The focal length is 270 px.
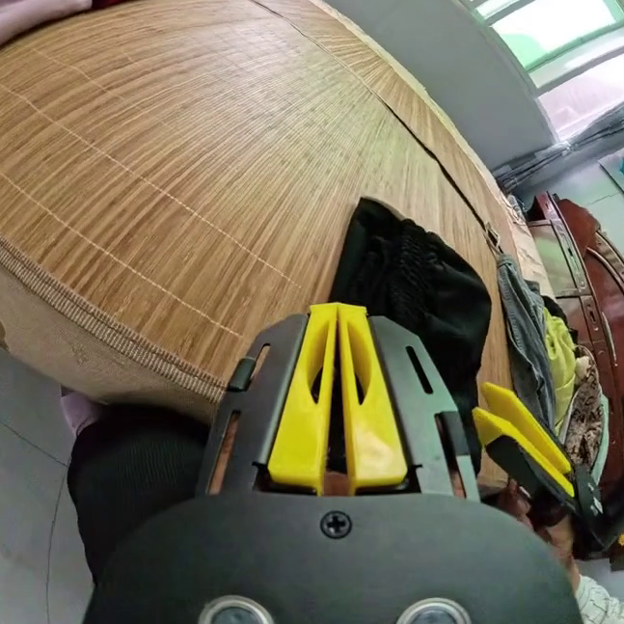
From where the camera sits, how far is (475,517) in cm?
4.2

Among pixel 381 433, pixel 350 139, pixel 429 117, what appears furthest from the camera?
pixel 429 117

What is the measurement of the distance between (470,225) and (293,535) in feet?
3.277

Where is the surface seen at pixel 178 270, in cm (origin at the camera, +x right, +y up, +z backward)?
(-11.4, 3.5, -21.7)

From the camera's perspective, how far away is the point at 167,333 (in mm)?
197

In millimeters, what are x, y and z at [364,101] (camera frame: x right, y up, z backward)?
(131, 573, -604)

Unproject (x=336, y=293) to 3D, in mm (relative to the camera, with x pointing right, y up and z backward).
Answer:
(28, 22, -319)

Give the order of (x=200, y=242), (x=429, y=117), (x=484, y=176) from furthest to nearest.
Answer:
1. (x=484, y=176)
2. (x=429, y=117)
3. (x=200, y=242)

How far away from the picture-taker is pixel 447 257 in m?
0.357

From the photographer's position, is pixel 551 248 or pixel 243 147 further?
pixel 551 248

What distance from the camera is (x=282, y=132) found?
0.357m

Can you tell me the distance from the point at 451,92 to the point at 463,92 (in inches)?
4.24

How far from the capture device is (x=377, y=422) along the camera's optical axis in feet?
0.235

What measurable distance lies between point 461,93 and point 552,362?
243.0 centimetres

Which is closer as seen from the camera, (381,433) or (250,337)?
(381,433)

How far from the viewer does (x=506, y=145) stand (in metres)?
1.936

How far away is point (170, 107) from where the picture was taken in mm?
254

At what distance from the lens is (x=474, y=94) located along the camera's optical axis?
167.7 cm

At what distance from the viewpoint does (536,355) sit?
640mm

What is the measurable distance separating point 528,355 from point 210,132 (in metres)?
0.931

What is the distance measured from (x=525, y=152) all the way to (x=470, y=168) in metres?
1.683

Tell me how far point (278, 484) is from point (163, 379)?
0.166 meters

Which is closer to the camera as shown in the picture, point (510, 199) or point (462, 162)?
point (462, 162)
